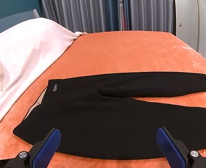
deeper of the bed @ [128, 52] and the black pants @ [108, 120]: The bed.
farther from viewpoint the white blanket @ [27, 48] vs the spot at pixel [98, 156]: The white blanket @ [27, 48].
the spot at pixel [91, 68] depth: 592 mm.
